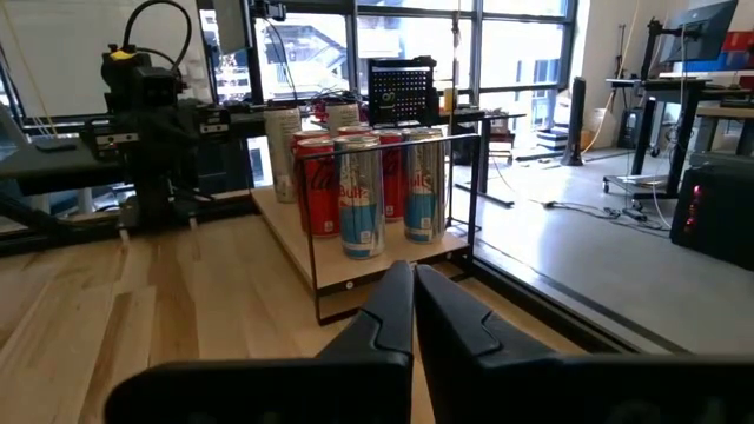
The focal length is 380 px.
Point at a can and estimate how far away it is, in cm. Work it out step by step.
Pixel: (359, 165)
Edge pixels: (356, 136), (365, 258)
Apparent span = √((365 - 356)² + (258 - 136)²) = 122 px
Actual span ≈ 13.9 cm
Distance = focal length · actual span / apparent span = 380 · 13.9 / 122 = 43.3 cm
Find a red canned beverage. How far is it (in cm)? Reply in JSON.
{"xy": [323, 189], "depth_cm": 47.9}
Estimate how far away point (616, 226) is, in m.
2.79
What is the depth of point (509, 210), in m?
3.19
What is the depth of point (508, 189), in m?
3.66
